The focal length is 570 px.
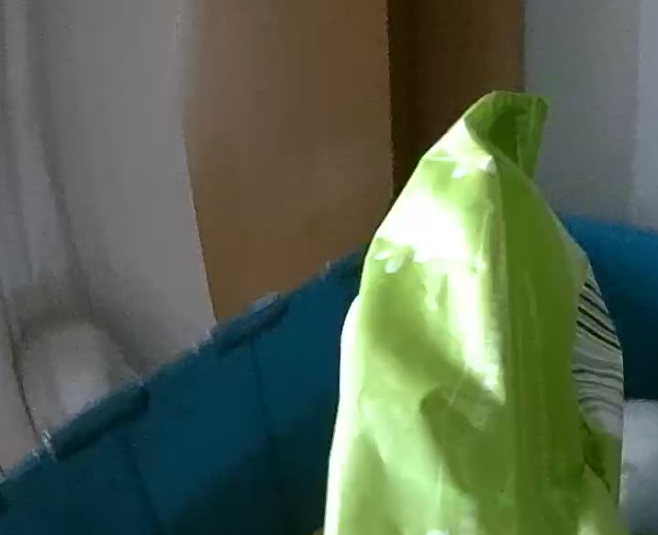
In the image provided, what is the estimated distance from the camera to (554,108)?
0.636 metres

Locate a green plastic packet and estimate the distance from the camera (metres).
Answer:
(485, 534), 0.059 metres

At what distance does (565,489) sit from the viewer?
66 millimetres

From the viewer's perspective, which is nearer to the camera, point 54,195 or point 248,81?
point 248,81

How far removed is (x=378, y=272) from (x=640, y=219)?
654 millimetres

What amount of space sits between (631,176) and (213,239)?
558mm

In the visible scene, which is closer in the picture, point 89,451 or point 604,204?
point 89,451

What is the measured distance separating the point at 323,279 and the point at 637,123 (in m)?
0.446

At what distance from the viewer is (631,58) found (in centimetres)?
56.5

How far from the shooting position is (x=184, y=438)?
30.8cm

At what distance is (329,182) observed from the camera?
2.158 feet

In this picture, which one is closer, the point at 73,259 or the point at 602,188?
the point at 602,188

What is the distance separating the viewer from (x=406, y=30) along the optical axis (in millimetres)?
582

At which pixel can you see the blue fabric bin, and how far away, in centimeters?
(154, 479), 28.9 centimeters

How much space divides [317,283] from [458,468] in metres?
0.340

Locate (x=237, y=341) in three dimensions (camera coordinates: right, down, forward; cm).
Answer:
(-5.7, 4.4, 34.3)

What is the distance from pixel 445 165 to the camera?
92mm

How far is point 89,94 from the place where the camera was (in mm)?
1066

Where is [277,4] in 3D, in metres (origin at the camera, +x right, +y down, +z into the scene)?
(-0.072, -0.310, 0.612)
